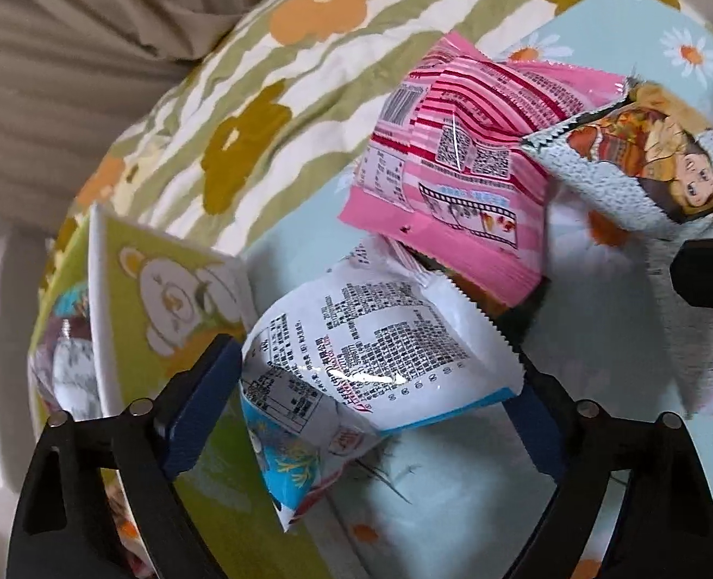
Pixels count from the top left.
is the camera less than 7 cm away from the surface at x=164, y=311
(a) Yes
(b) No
b
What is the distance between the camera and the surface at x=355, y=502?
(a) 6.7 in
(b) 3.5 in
a
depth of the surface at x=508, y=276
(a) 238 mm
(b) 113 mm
b
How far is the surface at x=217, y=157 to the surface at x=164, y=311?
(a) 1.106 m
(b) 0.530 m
b
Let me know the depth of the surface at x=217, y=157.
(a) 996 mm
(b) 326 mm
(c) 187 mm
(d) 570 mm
d
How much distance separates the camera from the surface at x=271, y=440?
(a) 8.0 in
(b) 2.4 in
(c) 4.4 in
c
